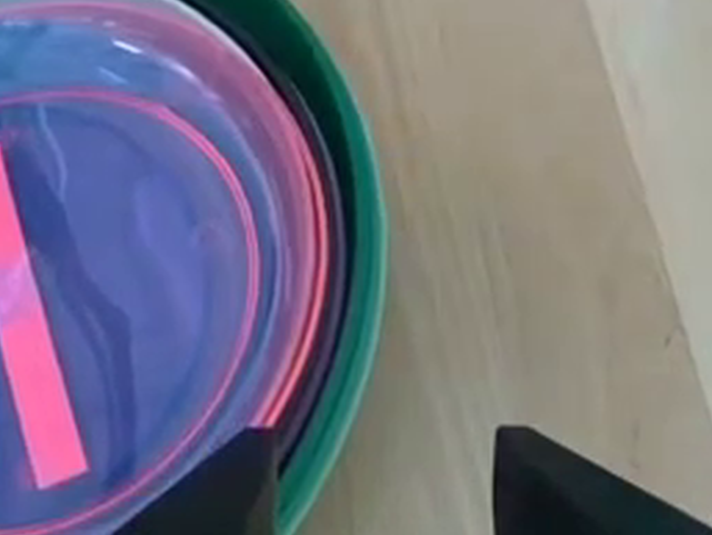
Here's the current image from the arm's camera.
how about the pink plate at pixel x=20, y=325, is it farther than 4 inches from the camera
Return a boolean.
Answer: true
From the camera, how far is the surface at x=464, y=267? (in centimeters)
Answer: The camera is 25.3 centimeters from the surface at x=464, y=267.
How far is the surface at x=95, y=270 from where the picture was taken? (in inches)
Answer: It's 8.8 inches away.
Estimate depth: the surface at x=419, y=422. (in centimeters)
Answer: I'd estimate 23.2 centimeters.
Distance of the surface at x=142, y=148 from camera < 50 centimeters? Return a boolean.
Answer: true
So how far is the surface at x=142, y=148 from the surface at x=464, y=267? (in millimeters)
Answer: Around 93 millimeters.
